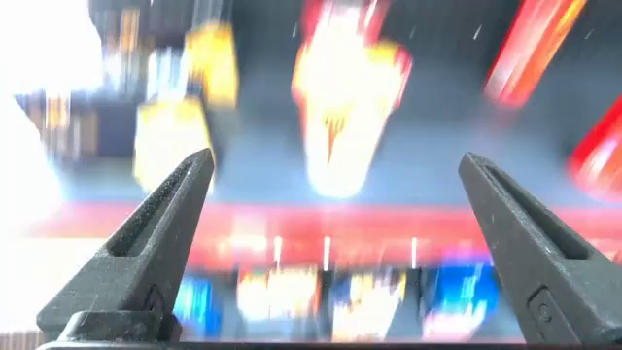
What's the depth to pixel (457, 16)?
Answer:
400 millimetres.
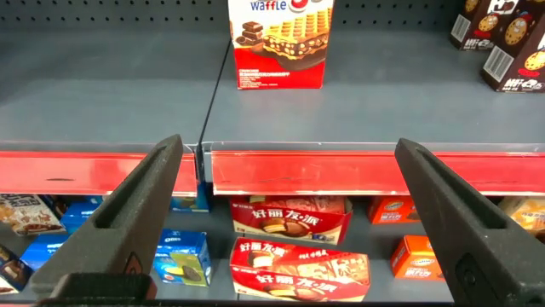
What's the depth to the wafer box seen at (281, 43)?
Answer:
297 millimetres.
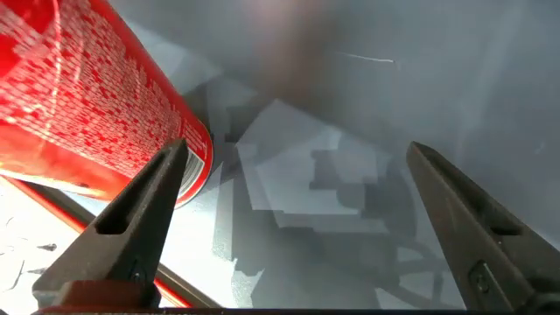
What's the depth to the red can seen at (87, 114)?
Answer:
86 millimetres.
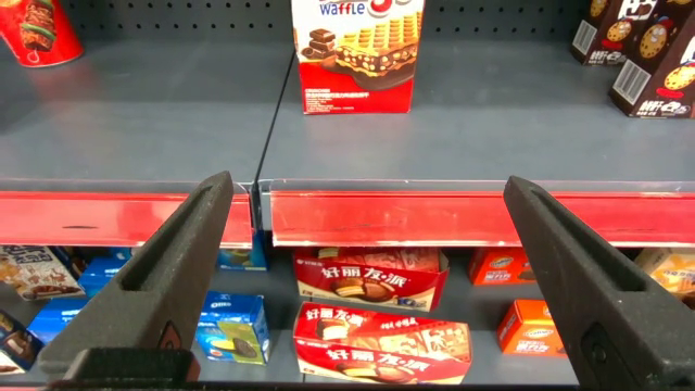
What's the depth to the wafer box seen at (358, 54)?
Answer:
301 millimetres.
